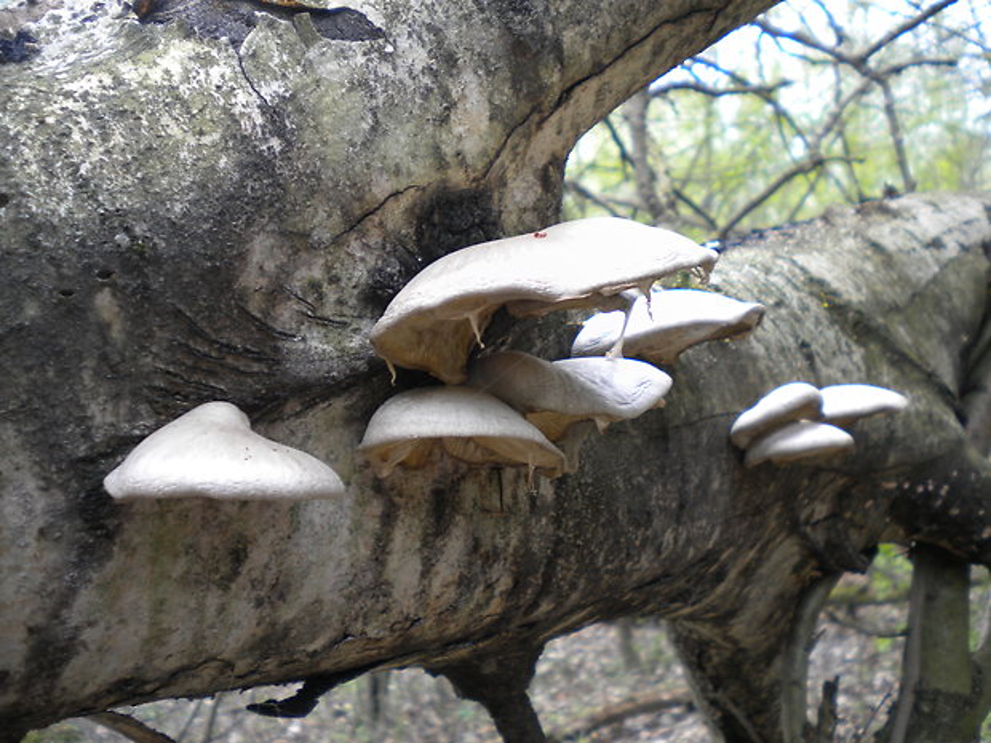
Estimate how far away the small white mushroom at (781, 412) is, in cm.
53.9
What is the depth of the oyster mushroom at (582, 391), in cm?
41.0
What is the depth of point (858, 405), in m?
0.551
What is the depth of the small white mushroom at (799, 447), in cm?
54.1
